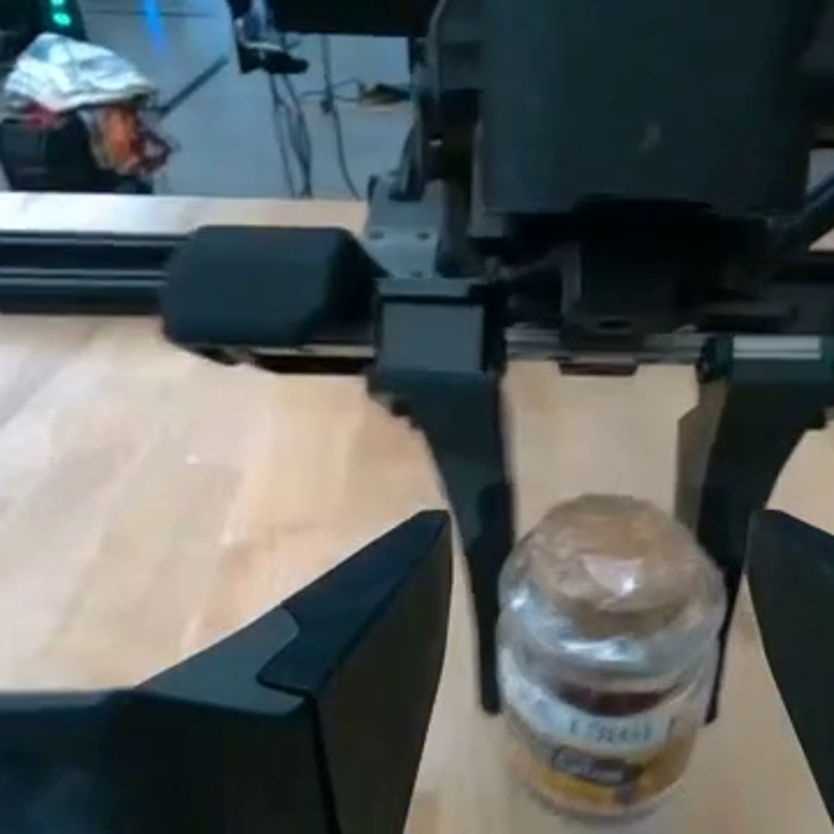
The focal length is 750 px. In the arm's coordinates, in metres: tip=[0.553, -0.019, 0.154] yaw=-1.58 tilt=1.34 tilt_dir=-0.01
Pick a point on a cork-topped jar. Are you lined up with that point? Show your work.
Cork-topped jar: at (610, 580)
Where the gripper would land if lowered straight down: (582, 693)
Gap right in the image ≈ 0.004 m
Gap up in the image ≈ 0.012 m
Image right, in the arm's axes = (cos(yaw), sin(yaw)) = (cos(-1.58), sin(-1.58)) = (-0.009, -1.000)
Image up, in the arm's axes = (-sin(yaw), cos(yaw)) = (1.000, -0.009)
Move = gap right · image right + gap up · image up = 0.004 · (-0.009, -1.000) + 0.012 · (1.000, -0.009) = (0.012, -0.004) m
Target = tip + move = (0.553, -0.019) + (0.012, -0.004) = (0.565, -0.023) m
Distance to move = √(0.012² + (-0.004)²) = 0.013 m
Lined up (within 0.02 m)? 0.013 < 0.02, so yes
